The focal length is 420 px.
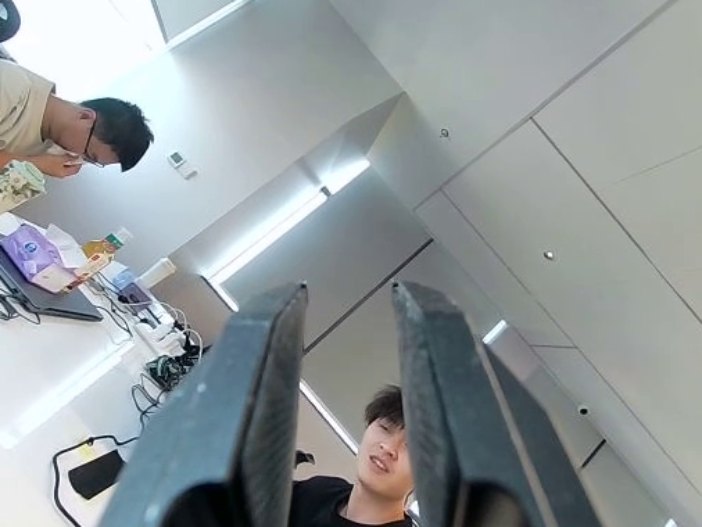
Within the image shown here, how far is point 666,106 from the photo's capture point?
1.612 m

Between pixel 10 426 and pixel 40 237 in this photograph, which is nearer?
pixel 10 426

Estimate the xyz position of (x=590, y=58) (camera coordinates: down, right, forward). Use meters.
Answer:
(-0.850, 0.996, 1.734)

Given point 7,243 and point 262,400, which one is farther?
point 7,243

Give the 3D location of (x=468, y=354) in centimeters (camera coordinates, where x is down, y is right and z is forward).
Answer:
(1.5, 1.9, 6.7)

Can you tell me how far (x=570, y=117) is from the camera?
193.8cm

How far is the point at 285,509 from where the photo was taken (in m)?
0.076

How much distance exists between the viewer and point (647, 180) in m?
1.840

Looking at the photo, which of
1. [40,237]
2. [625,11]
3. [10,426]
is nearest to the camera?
[10,426]

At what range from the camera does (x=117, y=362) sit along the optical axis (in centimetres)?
89.5

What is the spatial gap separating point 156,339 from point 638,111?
1.984m

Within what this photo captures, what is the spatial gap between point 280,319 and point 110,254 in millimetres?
1063

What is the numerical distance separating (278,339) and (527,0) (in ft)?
7.236

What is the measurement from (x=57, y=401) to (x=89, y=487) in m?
0.145

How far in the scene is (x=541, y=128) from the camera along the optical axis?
208.8 centimetres

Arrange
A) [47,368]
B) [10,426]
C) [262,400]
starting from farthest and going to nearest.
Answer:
[47,368]
[10,426]
[262,400]

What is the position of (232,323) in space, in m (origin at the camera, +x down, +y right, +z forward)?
(0.011, -0.021, 0.076)

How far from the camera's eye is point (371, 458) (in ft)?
2.853

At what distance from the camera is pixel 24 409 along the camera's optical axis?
52.7 centimetres

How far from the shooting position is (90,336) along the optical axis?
0.874m

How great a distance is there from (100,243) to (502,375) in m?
1.088

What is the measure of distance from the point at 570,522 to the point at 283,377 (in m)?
0.047

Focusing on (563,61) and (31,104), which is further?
(563,61)
